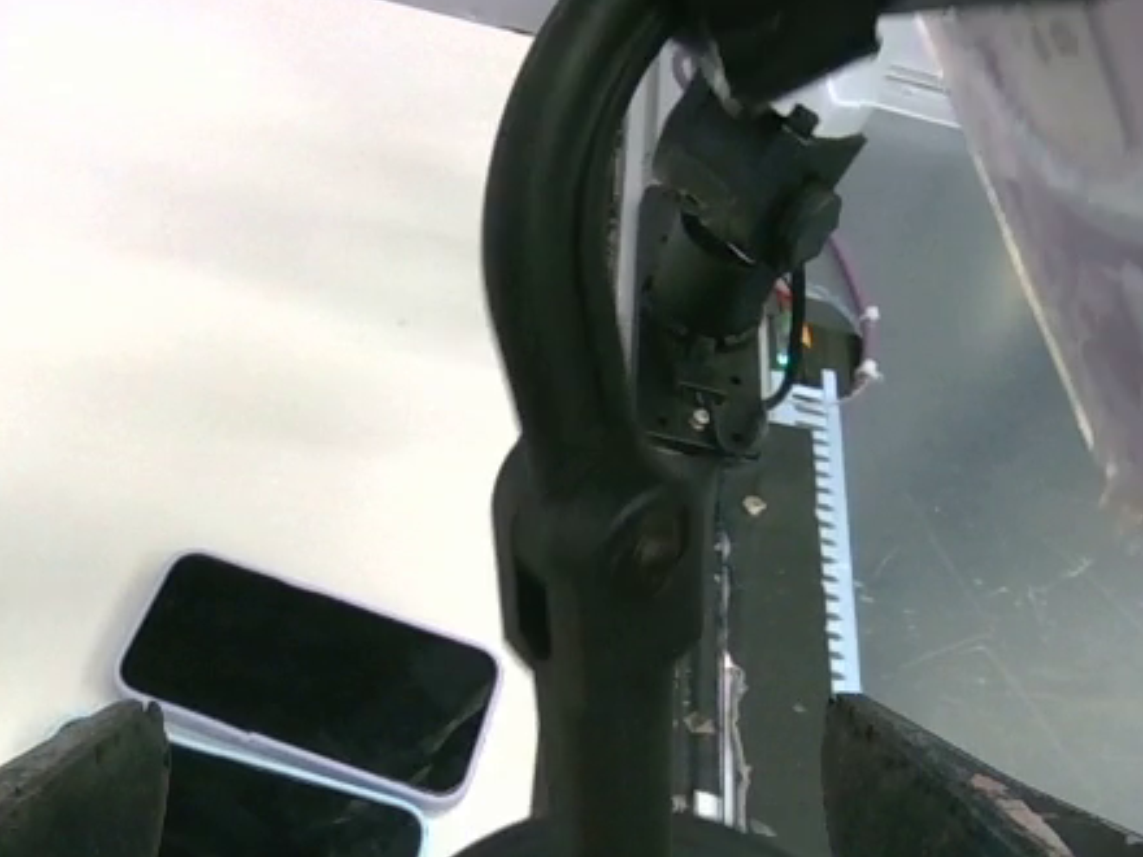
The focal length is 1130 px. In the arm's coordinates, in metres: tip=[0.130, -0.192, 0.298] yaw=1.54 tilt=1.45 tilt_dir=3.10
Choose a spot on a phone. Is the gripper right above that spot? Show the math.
Phone: at (276, 668)
Spot straight below the gripper: (489, 720)
Offset right in the picture ~ -0.047 m
Offset up in the picture ~ 0.152 m
Picture right, in the arm's axes = (cos(yaw), sin(yaw)) = (cos(1.54), sin(1.54)) = (0.031, 1.000)
Picture up, in the arm's axes = (-sin(yaw), cos(yaw)) = (-1.000, 0.031)
Move = offset right * picture right + offset up * picture up = -0.047 * (0.031, 1.000) + 0.152 * (-1.000, 0.031) = (-0.153, -0.042) m
Target = tip + move = (0.130, -0.192) + (-0.153, -0.042) = (-0.023, -0.234) m
Length of the move = sqrt((-0.153)**2 + (-0.042)**2) = 0.159 m
Lined up (within 0.02 m)? 0.159 >= 0.02, so no
